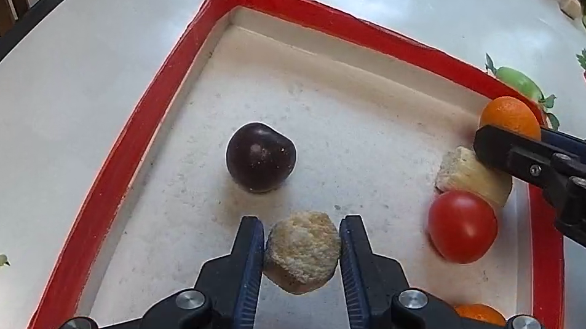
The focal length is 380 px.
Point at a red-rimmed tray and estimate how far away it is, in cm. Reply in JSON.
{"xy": [147, 120], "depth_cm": 14.2}
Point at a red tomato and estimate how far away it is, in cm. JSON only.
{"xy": [462, 226], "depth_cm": 14.7}
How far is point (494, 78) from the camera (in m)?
0.199
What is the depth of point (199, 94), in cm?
18.0
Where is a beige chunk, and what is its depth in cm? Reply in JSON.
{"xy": [460, 171], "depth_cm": 16.6}
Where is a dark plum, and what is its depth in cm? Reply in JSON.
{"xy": [261, 156], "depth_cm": 14.7}
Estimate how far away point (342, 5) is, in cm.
25.0
